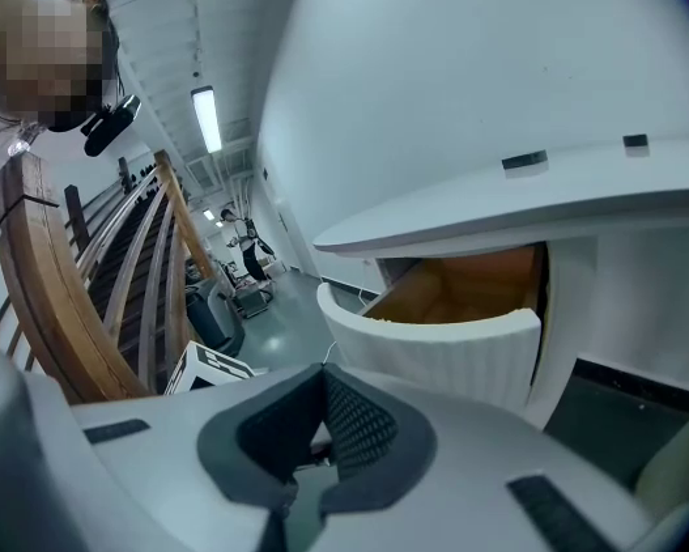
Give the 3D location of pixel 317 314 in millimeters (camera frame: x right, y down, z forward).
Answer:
(-273, 392, 1942)

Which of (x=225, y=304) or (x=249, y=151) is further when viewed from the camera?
(x=249, y=151)

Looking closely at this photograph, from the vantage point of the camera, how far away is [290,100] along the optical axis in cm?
118.9

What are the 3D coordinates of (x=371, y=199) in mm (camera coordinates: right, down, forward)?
(169, -455, 1121)

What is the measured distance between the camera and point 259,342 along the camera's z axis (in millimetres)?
1807

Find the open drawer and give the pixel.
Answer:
(438, 345)

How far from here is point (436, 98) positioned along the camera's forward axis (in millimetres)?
519

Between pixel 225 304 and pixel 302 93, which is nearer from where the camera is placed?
pixel 302 93

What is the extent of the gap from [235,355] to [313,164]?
6.239 feet

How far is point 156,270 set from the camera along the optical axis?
0.795m

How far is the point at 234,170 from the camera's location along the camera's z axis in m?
3.163

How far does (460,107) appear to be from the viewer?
47.8 cm

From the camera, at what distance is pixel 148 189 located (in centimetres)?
363.7

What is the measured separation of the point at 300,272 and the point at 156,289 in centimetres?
302.0

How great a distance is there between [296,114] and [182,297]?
5.606 ft

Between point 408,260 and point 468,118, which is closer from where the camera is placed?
point 408,260

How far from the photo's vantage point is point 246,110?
1922 millimetres

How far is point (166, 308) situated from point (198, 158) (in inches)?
101.18
